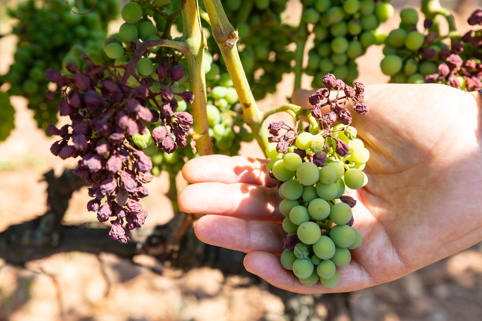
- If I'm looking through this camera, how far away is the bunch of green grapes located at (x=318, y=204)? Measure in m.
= 0.30
